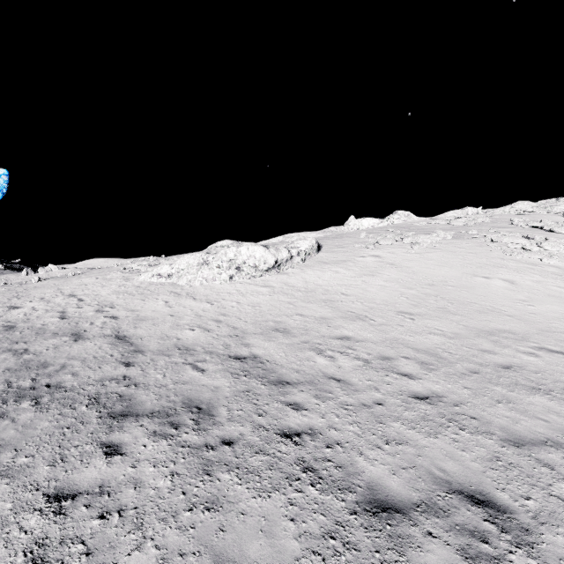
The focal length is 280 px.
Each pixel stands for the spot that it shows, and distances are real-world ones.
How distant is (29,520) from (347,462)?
17.3ft

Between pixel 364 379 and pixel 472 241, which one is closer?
pixel 364 379

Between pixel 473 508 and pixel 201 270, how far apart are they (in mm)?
19308

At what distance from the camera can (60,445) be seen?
5.70 meters

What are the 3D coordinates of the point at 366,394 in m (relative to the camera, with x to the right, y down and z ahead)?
(2.40, 3.20, 8.04)

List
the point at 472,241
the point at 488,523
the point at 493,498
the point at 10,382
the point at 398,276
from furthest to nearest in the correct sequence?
the point at 472,241, the point at 398,276, the point at 10,382, the point at 493,498, the point at 488,523

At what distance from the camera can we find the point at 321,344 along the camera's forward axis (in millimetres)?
11242

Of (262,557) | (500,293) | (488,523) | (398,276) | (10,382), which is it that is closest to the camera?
(262,557)

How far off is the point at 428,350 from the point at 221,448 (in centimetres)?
851

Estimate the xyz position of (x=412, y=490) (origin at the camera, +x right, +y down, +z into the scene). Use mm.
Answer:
(2358, 3756, 5082)

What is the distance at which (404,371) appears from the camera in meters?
9.30

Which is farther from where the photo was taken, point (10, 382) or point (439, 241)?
point (439, 241)

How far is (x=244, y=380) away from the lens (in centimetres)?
854

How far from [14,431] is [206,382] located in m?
4.20

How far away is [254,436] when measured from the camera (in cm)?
618

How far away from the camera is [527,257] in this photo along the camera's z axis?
21234 millimetres

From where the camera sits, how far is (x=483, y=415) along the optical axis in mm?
7344

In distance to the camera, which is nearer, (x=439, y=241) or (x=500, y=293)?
(x=500, y=293)

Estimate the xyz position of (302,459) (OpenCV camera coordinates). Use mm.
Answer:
(413, 3544, 5629)

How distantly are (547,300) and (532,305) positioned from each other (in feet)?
4.27

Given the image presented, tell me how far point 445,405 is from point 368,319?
6.13 metres

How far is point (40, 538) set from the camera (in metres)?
3.99

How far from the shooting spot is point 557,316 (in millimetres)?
13594
